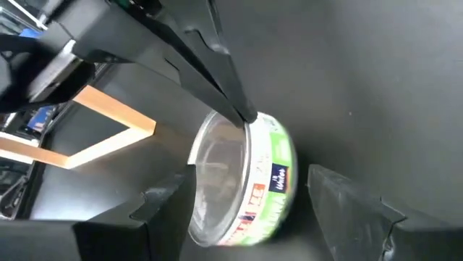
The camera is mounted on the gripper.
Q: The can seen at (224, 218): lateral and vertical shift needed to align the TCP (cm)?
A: Left by 1.5 cm, down by 2.5 cm.
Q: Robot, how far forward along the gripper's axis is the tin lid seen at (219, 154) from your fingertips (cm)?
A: Roughly 3.4 cm.
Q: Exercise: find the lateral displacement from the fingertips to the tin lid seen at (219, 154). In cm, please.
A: Left by 1.9 cm.
